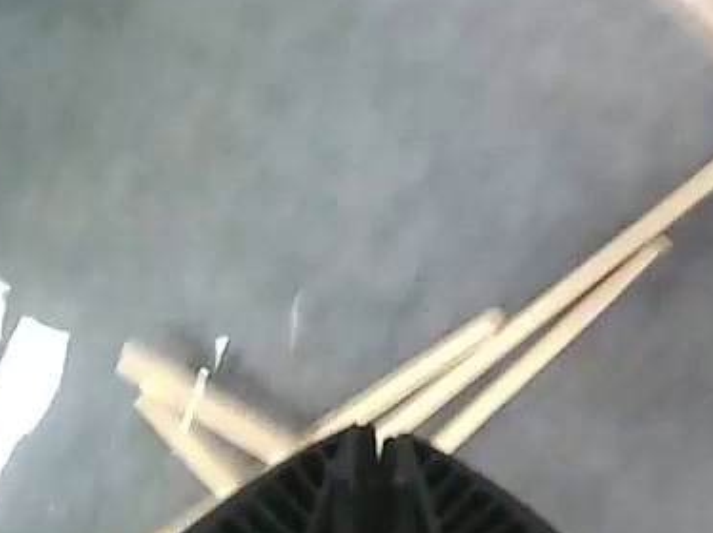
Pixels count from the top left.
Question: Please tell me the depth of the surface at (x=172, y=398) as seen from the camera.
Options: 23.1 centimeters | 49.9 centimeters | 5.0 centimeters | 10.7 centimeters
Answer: 23.1 centimeters

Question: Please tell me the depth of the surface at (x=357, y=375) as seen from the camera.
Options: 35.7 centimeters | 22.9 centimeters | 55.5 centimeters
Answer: 22.9 centimeters

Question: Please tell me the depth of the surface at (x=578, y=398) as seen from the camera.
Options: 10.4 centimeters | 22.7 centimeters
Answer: 22.7 centimeters

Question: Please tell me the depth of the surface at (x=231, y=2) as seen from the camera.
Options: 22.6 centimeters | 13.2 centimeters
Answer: 22.6 centimeters

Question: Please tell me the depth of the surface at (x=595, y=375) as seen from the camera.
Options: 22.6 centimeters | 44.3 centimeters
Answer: 22.6 centimeters

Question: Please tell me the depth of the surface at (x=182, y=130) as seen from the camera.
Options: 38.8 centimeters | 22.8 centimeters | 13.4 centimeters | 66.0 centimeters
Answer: 22.8 centimeters

